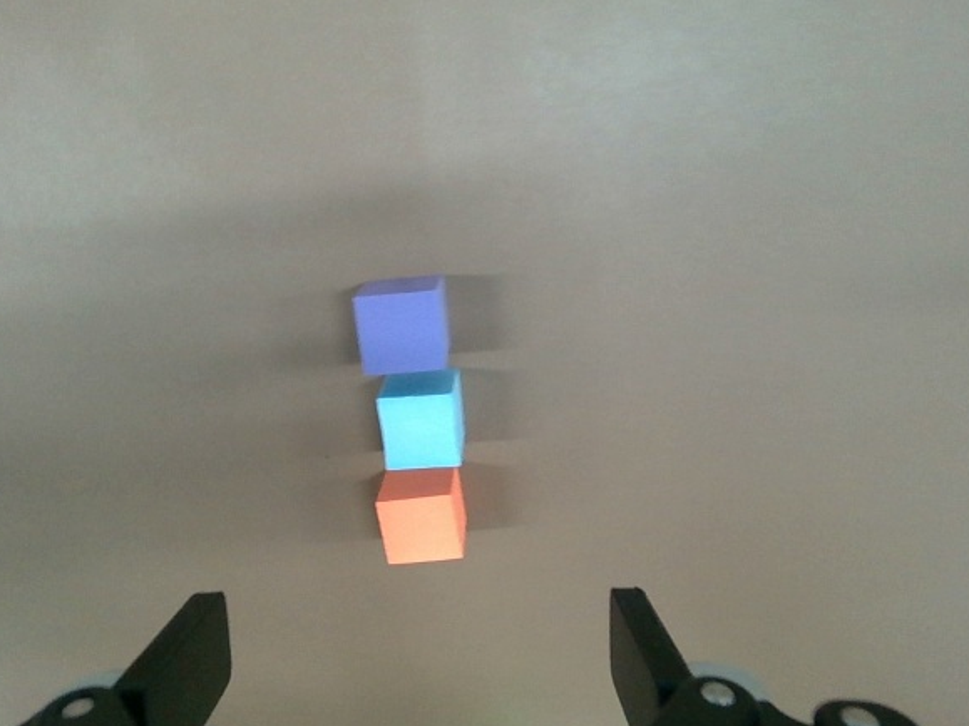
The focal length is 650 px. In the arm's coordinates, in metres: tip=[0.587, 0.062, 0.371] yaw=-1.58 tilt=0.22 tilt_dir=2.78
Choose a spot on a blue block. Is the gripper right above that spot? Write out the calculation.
Blue block: pixel (419, 403)
Where the gripper would land: (480, 289)
Offset right in the picture ≈ -0.045 m
Offset up in the picture ≈ -0.076 m
Picture right, in the arm's axes = (cos(yaw), sin(yaw)) = (cos(-1.58), sin(-1.58)) = (-0.009, -1.000)
Picture up, in the arm's axes = (-sin(yaw), cos(yaw)) = (1.000, -0.009)
Move = offset right × picture right + offset up × picture up = -0.045 × (-0.009, -1.000) + (-0.076) × (1.000, -0.009) = (-0.076, 0.046) m
Target = tip + move = (0.587, 0.062) + (-0.076, 0.046) = (0.511, 0.108) m
Length of the move = √((-0.076)² + 0.046²) = 0.089 m
Lined up (within 0.02 m)? 0.089 ≥ 0.02, so no
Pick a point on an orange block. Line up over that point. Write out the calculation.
Orange block: pixel (419, 502)
Where the gripper would land: (480, 289)
Offset right in the picture ≈ -0.048 m
Offset up in the picture ≈ -0.161 m
Picture right, in the arm's axes = (cos(yaw), sin(yaw)) = (cos(-1.58), sin(-1.58)) = (-0.009, -1.000)
Picture up, in the arm's axes = (-sin(yaw), cos(yaw)) = (1.000, -0.009)
Move = offset right × picture right + offset up × picture up = -0.048 × (-0.009, -1.000) + (-0.161) × (1.000, -0.009) = (-0.161, 0.049) m
Target = tip + move = (0.587, 0.062) + (-0.161, 0.049) = (0.426, 0.111) m
Length of the move = √((-0.161)² + 0.049²) = 0.168 m
Lined up to begin with (within 0.02 m)? 0.168 ≥ 0.02, so no
